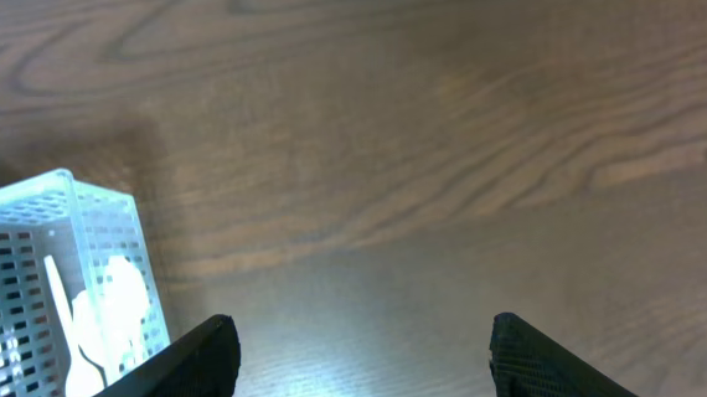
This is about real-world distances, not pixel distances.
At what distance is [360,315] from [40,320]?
0.298m

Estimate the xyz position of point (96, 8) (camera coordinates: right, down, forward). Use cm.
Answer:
(-26.5, -19.6, 41.3)

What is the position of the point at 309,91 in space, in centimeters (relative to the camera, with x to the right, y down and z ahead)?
(-4.2, -10.2, 38.4)

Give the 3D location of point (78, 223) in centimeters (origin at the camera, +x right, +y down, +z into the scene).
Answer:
(-20.9, 1.9, 30.6)

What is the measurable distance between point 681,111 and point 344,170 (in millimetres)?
304

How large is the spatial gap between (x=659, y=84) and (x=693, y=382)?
0.257 m

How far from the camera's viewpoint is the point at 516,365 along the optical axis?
3.16 inches

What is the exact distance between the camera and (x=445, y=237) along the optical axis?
361mm

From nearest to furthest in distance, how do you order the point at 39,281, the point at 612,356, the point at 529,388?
the point at 529,388, the point at 612,356, the point at 39,281

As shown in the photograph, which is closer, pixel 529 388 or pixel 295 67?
pixel 529 388

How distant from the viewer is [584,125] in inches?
14.03

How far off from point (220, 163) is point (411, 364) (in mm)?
256

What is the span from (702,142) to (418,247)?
264mm

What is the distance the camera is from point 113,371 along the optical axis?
29.5 centimetres

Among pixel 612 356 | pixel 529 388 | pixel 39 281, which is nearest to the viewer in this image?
pixel 529 388

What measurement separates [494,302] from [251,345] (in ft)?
0.733

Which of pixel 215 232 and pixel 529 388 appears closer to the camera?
pixel 529 388

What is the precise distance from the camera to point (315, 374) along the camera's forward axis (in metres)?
0.363

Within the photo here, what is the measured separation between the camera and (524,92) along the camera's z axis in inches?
14.34

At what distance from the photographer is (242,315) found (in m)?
0.373

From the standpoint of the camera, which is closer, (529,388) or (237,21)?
(529,388)

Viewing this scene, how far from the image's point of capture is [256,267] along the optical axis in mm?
376

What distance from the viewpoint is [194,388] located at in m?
0.073
